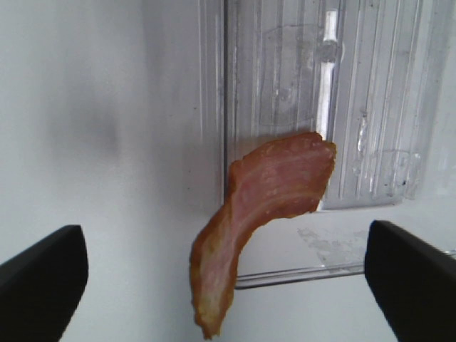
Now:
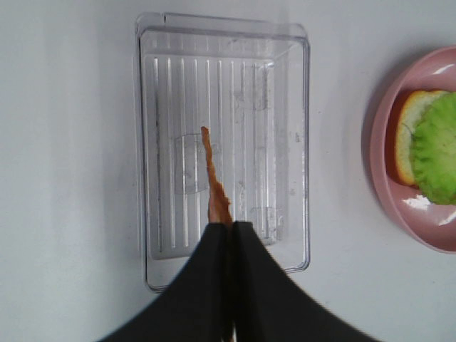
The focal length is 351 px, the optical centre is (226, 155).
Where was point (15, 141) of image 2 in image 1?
out of view
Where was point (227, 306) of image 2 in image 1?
on the gripper
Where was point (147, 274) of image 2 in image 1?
hidden
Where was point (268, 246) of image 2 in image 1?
[389, 207]
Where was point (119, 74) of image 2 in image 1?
out of view
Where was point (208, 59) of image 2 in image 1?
out of view
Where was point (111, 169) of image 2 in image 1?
[162, 82]
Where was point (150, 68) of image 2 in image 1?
out of view
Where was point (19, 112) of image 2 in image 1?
out of view
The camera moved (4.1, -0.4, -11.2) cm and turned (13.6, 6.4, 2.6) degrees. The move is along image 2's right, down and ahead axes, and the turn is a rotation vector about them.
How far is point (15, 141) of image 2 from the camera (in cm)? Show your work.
Same point in image 1: out of view, so can't triangulate
Estimated depth: about 26.5 cm
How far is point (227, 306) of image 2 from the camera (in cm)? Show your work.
Same point in image 1: it moves with the camera, so can't triangulate
Estimated depth: about 10.6 cm
